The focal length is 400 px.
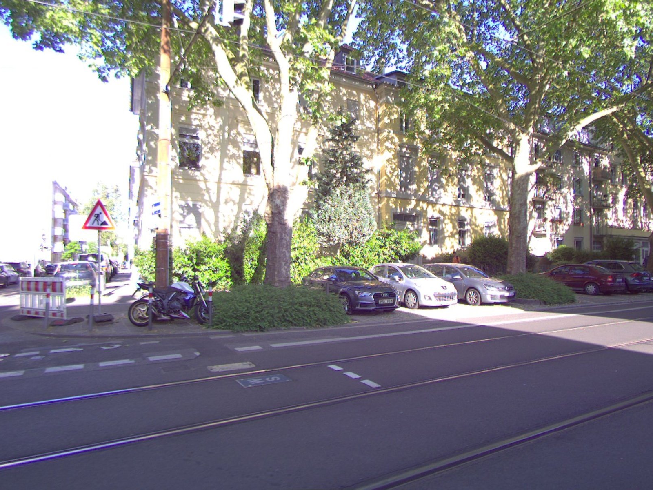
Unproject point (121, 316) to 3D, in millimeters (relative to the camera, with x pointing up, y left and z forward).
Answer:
(-1783, 5359, 10340)

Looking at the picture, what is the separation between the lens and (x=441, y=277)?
14078 mm

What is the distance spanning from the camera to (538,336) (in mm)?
7863

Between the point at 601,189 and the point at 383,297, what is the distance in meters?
42.3

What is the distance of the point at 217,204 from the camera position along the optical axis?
21.3m

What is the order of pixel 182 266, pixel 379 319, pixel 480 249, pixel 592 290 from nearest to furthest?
1. pixel 379 319
2. pixel 182 266
3. pixel 592 290
4. pixel 480 249

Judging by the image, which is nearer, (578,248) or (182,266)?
(182,266)

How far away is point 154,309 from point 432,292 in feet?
27.6

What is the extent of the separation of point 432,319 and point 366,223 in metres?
10.9

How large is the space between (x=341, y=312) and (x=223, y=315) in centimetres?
328

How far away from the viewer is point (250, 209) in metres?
19.6

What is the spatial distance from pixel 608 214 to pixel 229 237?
42526mm

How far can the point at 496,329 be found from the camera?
8751mm

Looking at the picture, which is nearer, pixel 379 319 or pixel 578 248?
pixel 379 319

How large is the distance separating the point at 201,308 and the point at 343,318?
12.0 feet

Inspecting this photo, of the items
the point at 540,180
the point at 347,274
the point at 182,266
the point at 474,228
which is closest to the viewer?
the point at 347,274

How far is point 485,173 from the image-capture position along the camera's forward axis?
3354cm

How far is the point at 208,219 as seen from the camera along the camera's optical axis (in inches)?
827

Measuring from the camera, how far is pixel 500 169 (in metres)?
34.3

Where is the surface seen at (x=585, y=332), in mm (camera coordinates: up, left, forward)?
(-1716, -5271, 8343)

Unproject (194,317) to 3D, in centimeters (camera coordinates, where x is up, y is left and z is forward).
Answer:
(-164, 316, 946)

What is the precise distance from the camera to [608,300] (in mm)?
16519

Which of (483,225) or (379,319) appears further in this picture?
(483,225)
